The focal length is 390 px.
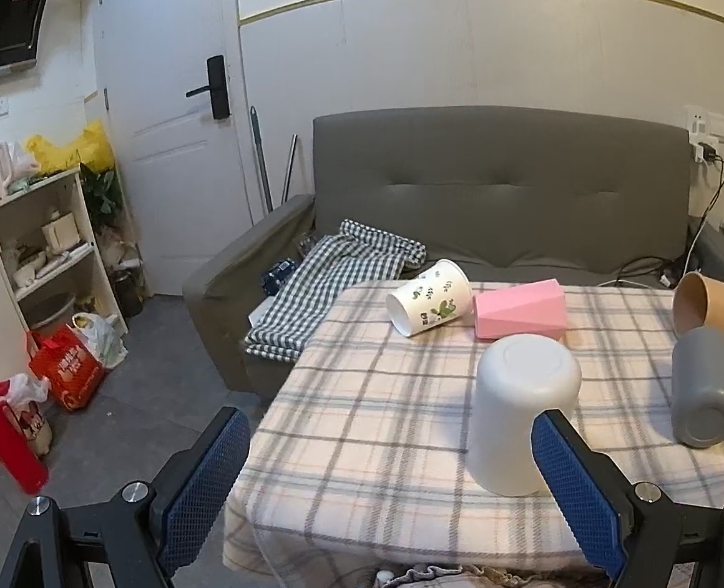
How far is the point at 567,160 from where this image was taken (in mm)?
901

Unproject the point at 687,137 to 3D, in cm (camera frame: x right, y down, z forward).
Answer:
(92.2, -47.0, 73.7)

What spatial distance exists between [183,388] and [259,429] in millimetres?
1045

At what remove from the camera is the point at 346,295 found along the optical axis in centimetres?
54.0

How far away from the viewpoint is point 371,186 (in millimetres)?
1125

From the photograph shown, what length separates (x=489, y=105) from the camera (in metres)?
1.006

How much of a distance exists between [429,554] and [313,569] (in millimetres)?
108

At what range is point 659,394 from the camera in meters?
0.287

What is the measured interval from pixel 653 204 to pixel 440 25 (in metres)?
0.817

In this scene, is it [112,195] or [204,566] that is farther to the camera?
[112,195]

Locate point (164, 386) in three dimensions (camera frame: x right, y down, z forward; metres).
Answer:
(-0.715, 0.322, 1.224)

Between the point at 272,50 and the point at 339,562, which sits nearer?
the point at 339,562

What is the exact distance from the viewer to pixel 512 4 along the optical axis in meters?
0.830

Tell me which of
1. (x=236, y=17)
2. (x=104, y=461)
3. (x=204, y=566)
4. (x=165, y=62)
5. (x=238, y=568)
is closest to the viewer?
(x=238, y=568)

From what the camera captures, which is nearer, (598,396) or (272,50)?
(598,396)

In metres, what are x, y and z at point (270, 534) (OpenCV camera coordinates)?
(-0.071, 0.175, 0.238)

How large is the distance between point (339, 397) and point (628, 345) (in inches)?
13.04

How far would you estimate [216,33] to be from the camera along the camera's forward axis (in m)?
1.144

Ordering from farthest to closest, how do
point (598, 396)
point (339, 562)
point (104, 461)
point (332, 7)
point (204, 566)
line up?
point (332, 7) > point (104, 461) > point (204, 566) > point (598, 396) > point (339, 562)

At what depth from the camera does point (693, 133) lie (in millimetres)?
763

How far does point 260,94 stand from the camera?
1.218 metres

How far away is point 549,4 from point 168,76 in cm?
145.2

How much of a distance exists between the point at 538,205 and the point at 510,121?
25.0 centimetres
